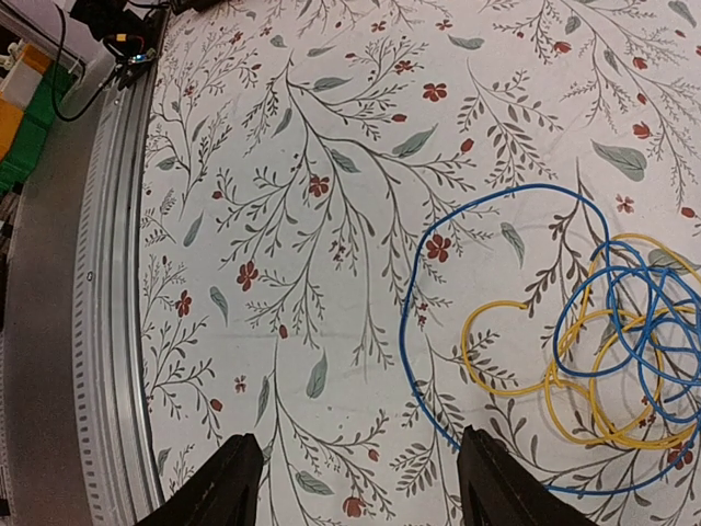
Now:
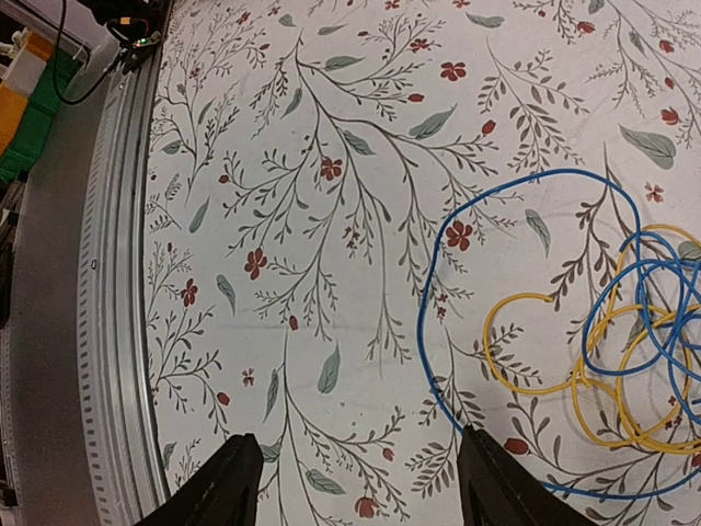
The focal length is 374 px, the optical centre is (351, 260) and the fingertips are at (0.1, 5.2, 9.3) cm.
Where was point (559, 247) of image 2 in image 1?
[532, 257]
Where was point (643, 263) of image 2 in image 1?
[612, 269]
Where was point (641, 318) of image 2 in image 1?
[612, 322]
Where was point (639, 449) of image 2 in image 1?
[615, 446]
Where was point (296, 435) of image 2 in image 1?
[286, 438]
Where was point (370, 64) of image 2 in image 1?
[357, 85]
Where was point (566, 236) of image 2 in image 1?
[540, 246]
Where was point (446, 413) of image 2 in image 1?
[427, 415]
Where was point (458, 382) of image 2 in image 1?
[438, 386]
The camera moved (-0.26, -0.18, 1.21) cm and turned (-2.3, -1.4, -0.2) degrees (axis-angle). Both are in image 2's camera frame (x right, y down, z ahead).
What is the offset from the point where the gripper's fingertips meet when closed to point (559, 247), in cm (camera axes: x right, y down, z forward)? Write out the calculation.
In image 1: (532, 257)
Lens distortion: too large to triangulate
Depth: about 15.3 cm
Right of the camera: about 9.5 cm
Down from the camera: about -0.6 cm
From the fingertips = (right, down, depth) - fingertips = (9.5, -0.6, 15.3) - (0.1, 5.2, 9.3) = (9.4, -5.8, 6.0) cm
Between the fingers? no
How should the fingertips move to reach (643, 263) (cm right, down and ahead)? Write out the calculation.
In image 1: (612, 269)
Lens distortion: too large to triangulate
Depth: about 12.4 cm
Right of the camera: about 12.3 cm
Down from the camera: about 0.1 cm
From the fingertips = (right, down, depth) - fingertips = (12.3, 0.1, 12.4) - (0.1, 5.2, 9.3) = (12.2, -5.1, 3.1) cm
Between the fingers? no
